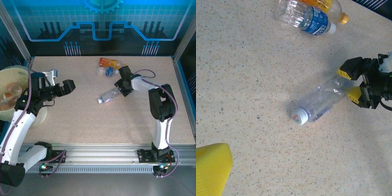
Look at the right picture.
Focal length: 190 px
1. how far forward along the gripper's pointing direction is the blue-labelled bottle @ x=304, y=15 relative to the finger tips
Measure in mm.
394
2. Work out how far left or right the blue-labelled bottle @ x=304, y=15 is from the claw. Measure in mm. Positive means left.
47
